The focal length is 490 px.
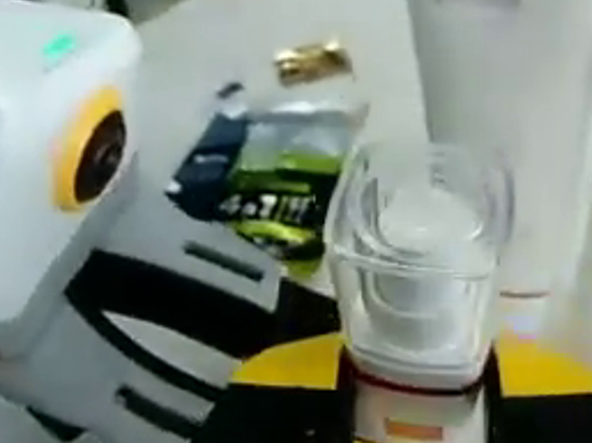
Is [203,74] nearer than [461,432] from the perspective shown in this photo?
No

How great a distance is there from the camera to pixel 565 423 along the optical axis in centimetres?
6.9

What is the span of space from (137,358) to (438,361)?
0.265 feet

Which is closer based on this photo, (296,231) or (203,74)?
(296,231)

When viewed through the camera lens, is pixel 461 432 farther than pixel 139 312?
No

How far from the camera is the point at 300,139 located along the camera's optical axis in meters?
0.318

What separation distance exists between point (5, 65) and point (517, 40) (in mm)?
111

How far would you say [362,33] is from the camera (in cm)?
43.7

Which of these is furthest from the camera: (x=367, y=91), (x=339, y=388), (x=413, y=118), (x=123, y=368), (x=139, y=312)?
(x=367, y=91)

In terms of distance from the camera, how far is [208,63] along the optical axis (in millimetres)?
460

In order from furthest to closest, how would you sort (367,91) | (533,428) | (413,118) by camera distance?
(367,91) → (413,118) → (533,428)

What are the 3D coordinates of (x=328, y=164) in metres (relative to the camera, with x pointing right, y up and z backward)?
(0.019, 0.034, -0.292)

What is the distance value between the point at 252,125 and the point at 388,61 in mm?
130

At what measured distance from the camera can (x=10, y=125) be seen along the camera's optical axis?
76 mm

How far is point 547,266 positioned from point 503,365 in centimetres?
6.7

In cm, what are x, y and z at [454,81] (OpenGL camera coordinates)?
(4.0, 3.5, -11.6)

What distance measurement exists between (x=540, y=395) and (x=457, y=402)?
0.019 metres

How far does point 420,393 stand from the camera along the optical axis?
0.094m

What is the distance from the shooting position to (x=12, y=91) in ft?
0.244

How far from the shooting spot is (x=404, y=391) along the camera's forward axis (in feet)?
0.310

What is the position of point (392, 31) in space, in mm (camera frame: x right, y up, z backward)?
(88, 179, -428)

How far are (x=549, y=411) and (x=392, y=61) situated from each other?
35.1 cm

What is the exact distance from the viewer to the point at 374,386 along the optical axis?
0.318ft
